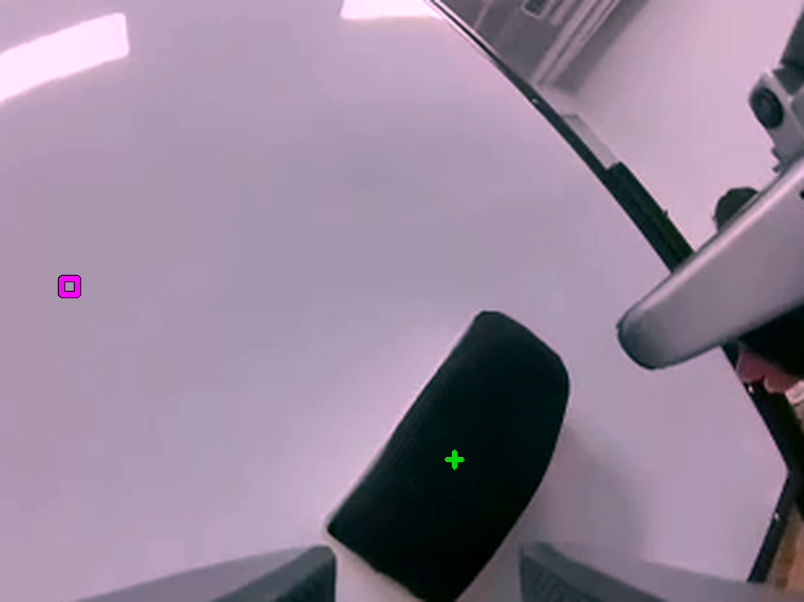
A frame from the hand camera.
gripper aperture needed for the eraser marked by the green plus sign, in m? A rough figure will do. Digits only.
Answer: 0.05
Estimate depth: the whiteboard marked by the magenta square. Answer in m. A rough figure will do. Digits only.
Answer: 0.13
